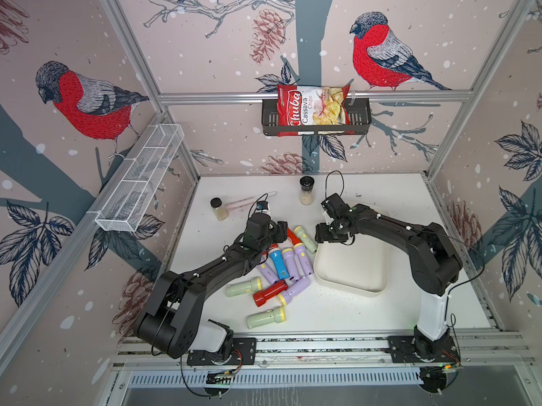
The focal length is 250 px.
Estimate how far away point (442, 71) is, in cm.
90.3
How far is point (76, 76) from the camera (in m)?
0.636
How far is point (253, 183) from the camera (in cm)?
123.9
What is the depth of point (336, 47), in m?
0.856
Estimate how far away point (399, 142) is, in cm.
115.0
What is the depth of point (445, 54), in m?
0.852
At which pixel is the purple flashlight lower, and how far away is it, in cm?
(294, 289), 83.9 cm
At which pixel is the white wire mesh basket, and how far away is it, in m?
(145, 165), 0.836 m
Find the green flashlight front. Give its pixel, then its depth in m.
(278, 314), 0.781 m
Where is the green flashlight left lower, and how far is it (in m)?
(255, 284), 0.847 m
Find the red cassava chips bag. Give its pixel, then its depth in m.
(297, 104), 0.886 m
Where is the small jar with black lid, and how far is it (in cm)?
(221, 211), 101.9 cm
